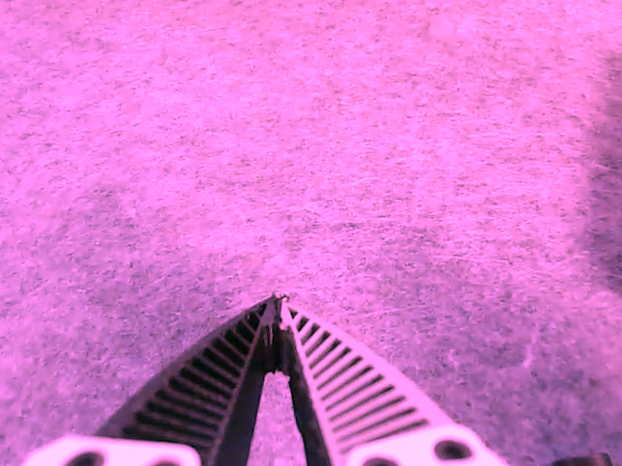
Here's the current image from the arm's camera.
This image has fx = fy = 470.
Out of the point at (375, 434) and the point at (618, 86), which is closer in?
The point at (375, 434)
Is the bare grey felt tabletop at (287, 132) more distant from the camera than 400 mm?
No
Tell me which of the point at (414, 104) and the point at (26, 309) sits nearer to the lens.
The point at (26, 309)
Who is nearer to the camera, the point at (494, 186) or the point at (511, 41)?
The point at (494, 186)
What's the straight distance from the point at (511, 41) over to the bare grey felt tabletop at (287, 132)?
152 mm
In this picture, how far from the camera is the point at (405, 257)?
216 mm
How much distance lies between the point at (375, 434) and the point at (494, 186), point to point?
182 mm
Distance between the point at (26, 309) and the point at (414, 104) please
225 mm
